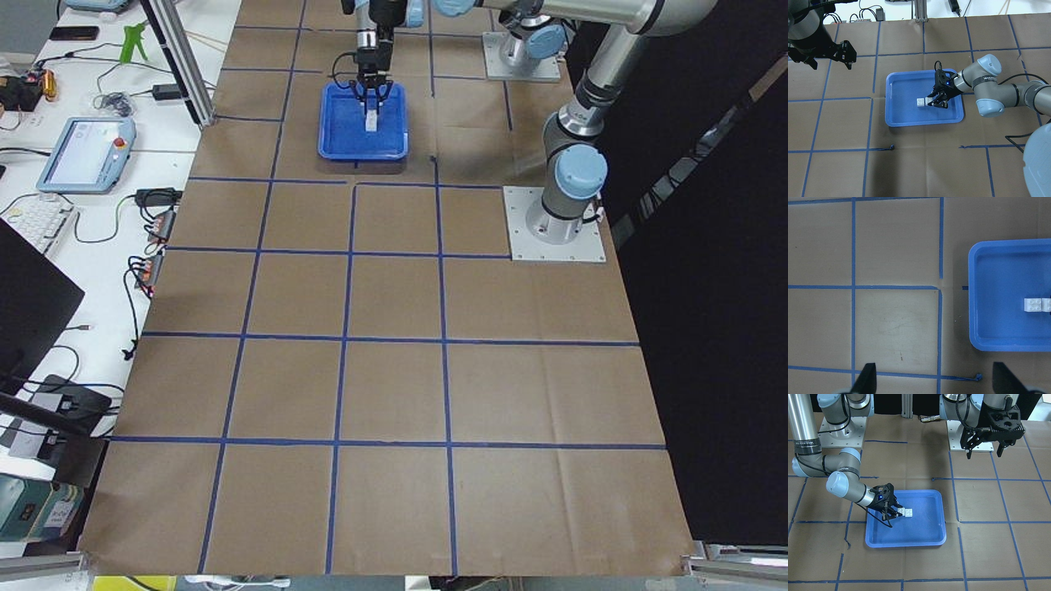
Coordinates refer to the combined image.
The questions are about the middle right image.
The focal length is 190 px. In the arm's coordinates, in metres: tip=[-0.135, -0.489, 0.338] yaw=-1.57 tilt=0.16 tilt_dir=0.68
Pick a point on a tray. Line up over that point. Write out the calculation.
Tray: at (985, 278)
Going straight down, the gripper lands at: (939, 319)
Gap right in the picture ≈ 0.119 m
Gap up in the picture ≈ 0.104 m
Picture right, in the arm's axes = (cos(yaw), sin(yaw)) = (cos(-1.57), sin(-1.57)) = (0.001, -1.000)
Picture up, in the arm's axes = (-sin(yaw), cos(yaw)) = (1.000, 0.001)
Move = gap right × picture right + gap up × picture up = 0.119 × (0.001, -1.000) + 0.104 × (1.000, 0.001) = (0.104, -0.119) m
New position = tip + move = (-0.135, -0.489) + (0.104, -0.119) = (-0.031, -0.608) m
Length of the move = √(0.104² + (-0.119)²) = 0.158 m
Lined up before moving (within 0.02 m)? 0.158 ≥ 0.02, so no
